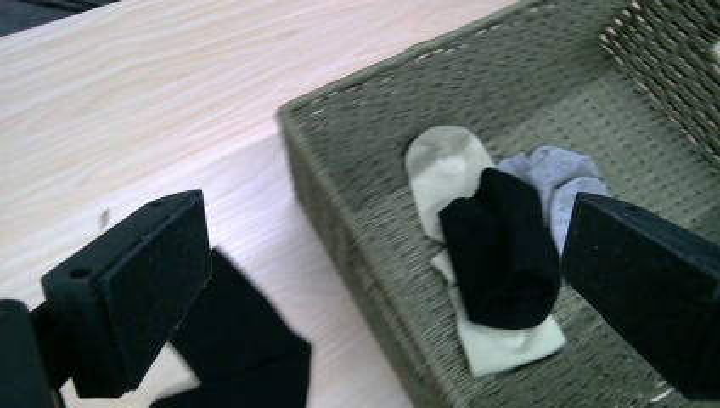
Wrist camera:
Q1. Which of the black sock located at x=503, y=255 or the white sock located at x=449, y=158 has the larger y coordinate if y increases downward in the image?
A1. the black sock

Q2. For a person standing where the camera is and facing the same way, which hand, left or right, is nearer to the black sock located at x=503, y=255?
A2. right

